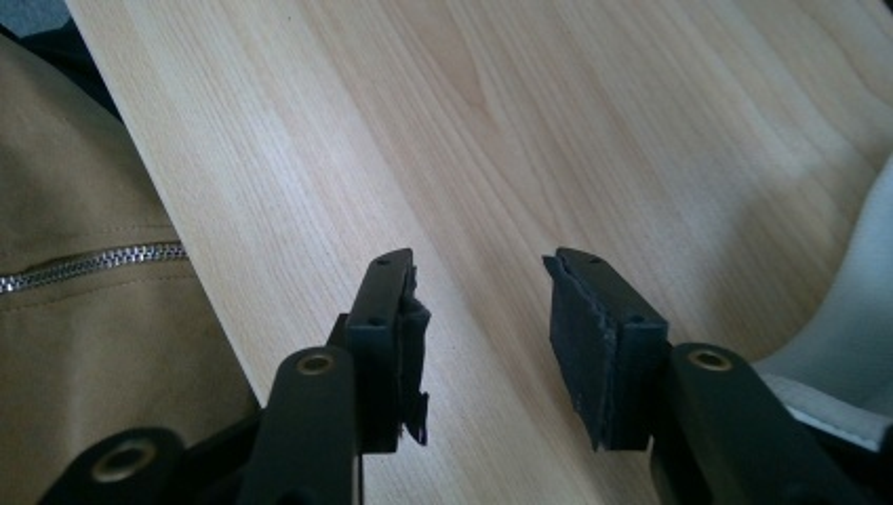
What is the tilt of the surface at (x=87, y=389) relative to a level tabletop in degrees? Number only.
36
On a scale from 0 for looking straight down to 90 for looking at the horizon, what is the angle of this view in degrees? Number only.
10
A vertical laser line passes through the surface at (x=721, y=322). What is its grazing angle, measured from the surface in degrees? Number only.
90
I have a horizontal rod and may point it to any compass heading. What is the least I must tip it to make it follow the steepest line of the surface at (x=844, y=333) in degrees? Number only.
8
